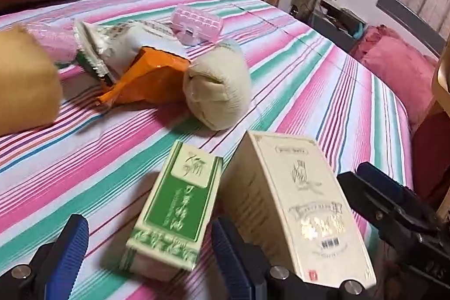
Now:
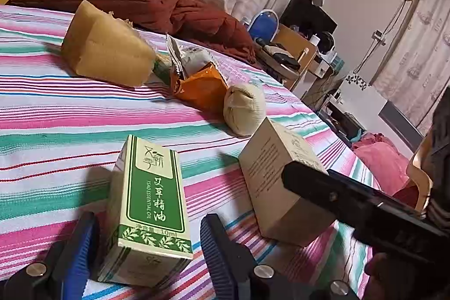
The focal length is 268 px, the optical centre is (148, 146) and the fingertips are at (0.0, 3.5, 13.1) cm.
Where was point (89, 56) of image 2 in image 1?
out of view
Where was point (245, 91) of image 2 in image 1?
[209, 74]
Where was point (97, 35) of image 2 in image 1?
out of view
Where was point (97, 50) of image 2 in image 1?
out of view
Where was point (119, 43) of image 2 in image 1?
out of view
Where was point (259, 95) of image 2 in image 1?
[234, 68]
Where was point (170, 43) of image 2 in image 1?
[83, 36]
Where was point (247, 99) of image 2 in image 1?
[214, 87]
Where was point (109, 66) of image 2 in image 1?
[0, 115]
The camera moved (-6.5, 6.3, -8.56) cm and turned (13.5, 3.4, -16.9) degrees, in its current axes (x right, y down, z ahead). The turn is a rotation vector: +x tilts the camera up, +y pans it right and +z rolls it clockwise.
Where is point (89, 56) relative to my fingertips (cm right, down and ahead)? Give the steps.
Same point in image 1: out of view, so can't triangulate
Estimated depth ≈ 22.8 cm
Right of the camera ≈ -5.3 cm
Down from the camera ≈ -8.1 cm
Offset = (right, down, depth) - fingertips = (-5.3, -8.1, 22.8) - (0.0, 3.5, 13.1) = (-5.3, -11.6, 9.7) cm
Is that point where the fingertips would close? no
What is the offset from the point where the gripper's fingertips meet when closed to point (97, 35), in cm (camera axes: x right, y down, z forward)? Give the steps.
Same point in image 1: out of view, so can't triangulate
Estimated depth ≈ 22.0 cm
Right of the camera ≈ -4.5 cm
Down from the camera ≈ -9.8 cm
Offset = (right, down, depth) - fingertips = (-4.5, -9.8, 22.0) - (0.0, 3.5, 13.1) = (-4.5, -13.3, 8.9) cm
Is that point where the fingertips would close? no
